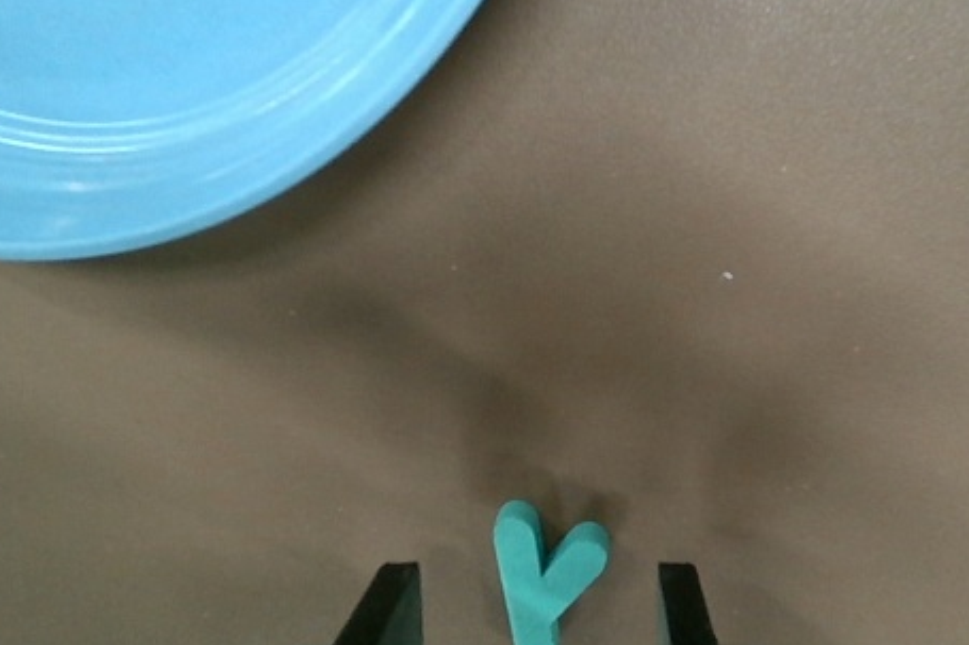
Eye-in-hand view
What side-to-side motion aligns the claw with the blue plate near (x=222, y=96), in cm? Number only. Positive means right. -5.5
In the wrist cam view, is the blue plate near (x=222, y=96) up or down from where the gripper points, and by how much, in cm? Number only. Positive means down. -9.9
